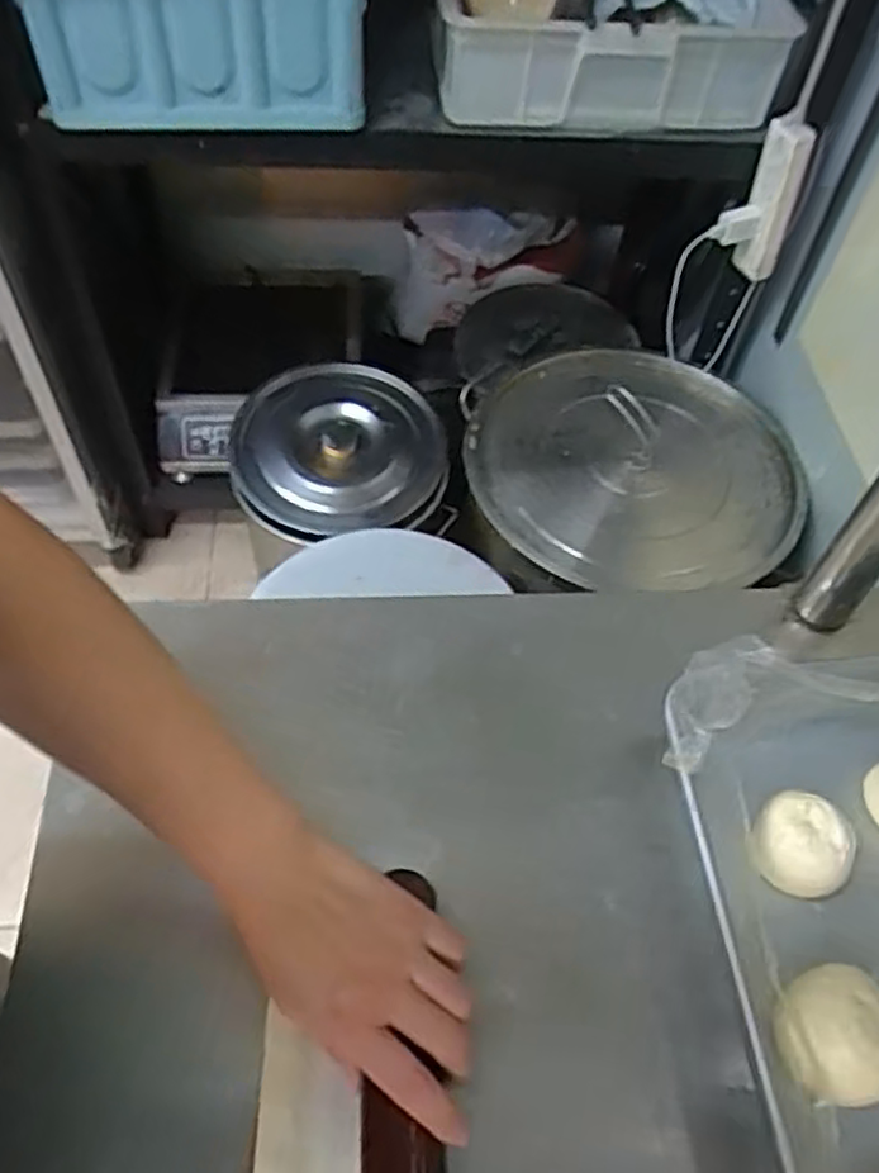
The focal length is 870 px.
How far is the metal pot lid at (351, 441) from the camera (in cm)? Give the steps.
Opposite edges: (227, 455), (449, 455)
Actual size ≈ 33.4 cm
Size in the image = 449 − 227 = 222 px
Depth = focal length × actual size ÷ size in the image = 870 × 33.4 ÷ 222 = 130.9 cm
